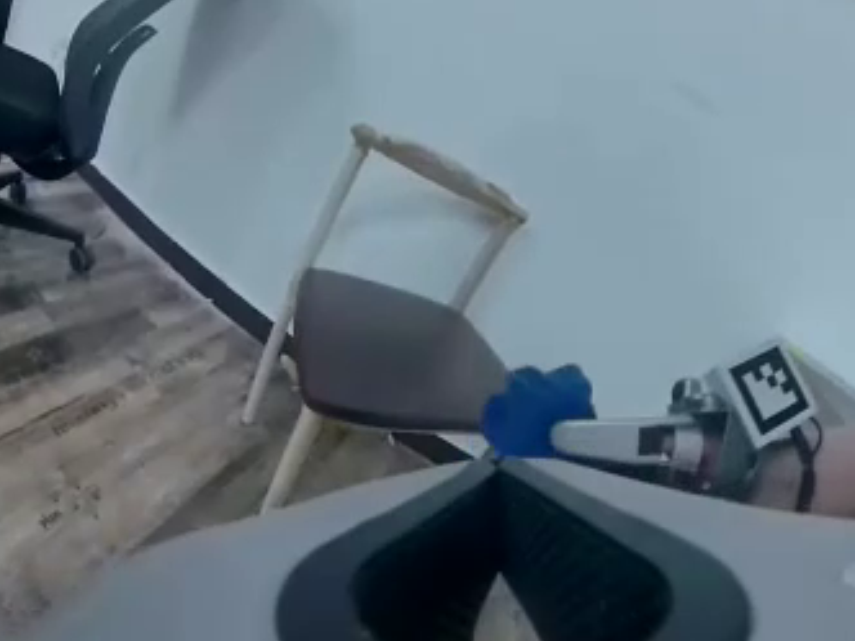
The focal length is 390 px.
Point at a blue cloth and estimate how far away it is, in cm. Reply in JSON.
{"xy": [516, 420], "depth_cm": 28.0}
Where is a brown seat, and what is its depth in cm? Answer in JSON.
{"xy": [390, 361], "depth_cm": 54.9}
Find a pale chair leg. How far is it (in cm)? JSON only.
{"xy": [305, 433], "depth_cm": 44.0}
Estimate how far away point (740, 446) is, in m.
0.227
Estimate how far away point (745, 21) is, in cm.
66.1
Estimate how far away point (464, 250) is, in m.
0.859
